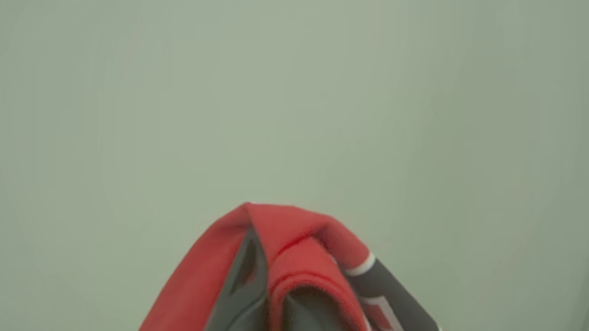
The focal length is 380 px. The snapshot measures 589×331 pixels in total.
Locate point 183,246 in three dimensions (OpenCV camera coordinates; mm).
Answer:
(-167, 120, 551)

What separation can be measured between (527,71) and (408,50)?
0.874 ft

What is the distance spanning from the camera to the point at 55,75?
45.4 centimetres

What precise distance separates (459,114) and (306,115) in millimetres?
279

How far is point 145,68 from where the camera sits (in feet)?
1.62

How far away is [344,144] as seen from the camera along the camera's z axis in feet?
2.01

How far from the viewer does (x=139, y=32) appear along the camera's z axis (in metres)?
0.48

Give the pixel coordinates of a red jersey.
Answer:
(308, 247)

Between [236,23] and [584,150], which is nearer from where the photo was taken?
[236,23]

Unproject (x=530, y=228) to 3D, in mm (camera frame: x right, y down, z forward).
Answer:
(499, 135, 826)

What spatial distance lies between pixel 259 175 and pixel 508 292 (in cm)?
66.3

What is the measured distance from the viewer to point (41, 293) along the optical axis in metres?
0.48

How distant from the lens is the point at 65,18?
1.476ft

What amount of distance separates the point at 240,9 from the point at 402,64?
0.26 metres

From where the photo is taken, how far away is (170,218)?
0.54 metres

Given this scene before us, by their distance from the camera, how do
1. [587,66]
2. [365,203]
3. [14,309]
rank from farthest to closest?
[587,66] → [365,203] → [14,309]

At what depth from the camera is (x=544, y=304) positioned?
930 mm

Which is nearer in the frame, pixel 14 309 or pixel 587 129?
pixel 14 309
